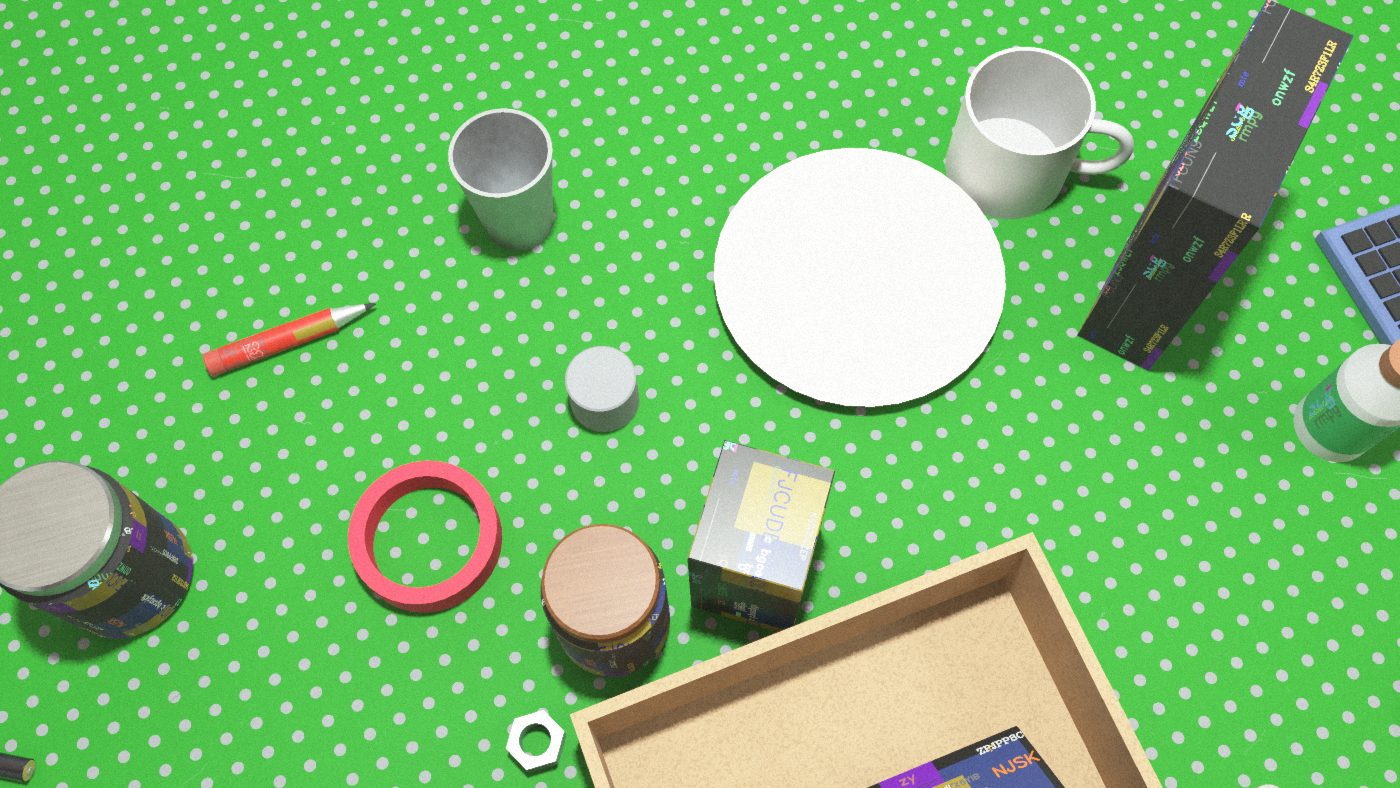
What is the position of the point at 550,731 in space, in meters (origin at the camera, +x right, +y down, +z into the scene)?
(-0.093, 0.210, 0.805)

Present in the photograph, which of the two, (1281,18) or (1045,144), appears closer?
(1281,18)

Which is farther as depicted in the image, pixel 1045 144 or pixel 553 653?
pixel 1045 144

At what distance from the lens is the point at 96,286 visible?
947mm

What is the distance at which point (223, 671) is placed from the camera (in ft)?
2.75

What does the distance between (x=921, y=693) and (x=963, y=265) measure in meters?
0.31

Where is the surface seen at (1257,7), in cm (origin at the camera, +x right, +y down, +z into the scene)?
(44.5, -30.9, 103.1)

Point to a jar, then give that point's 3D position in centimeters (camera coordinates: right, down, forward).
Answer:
[606, 599], at (-5.4, 11.8, 74.2)

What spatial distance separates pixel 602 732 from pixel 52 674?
363mm

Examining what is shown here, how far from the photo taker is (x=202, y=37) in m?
1.03

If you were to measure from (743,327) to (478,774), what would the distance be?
0.35m

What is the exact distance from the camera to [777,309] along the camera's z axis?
0.93 metres

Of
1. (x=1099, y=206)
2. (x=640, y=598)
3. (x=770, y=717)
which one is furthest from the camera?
(x=1099, y=206)

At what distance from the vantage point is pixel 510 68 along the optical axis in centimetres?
101.7

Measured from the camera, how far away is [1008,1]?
103.6 cm

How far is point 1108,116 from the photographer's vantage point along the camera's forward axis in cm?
99.3

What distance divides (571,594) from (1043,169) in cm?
44.3

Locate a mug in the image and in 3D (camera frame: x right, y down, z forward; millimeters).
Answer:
(1028, 119), at (250, -209, 982)

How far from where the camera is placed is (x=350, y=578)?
0.86 meters
